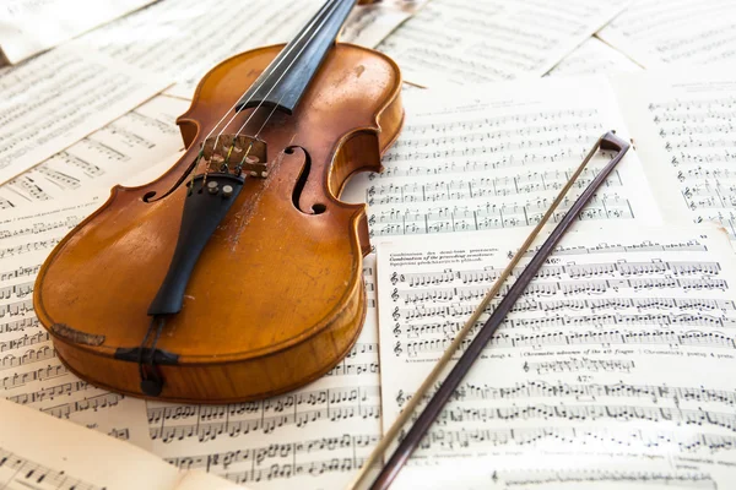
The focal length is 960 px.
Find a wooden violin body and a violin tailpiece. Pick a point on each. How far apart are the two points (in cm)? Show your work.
Wooden violin body: at (248, 257), depth ≈ 56.1 cm
Violin tailpiece: at (195, 234), depth ≈ 55.9 cm
Difference across the image ≈ 3.3 cm
Depth difference = 56.1 - 55.9 = 0.2 cm
Total distance = √(difference across the image² + depth difference²) = √(3.3² + 0.2²) = 3.3 cm
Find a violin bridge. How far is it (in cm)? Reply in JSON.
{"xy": [237, 154], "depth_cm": 60.6}
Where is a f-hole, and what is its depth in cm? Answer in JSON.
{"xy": [303, 183], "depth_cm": 61.9}
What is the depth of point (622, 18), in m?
0.884
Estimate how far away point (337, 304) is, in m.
0.540
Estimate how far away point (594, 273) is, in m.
0.620
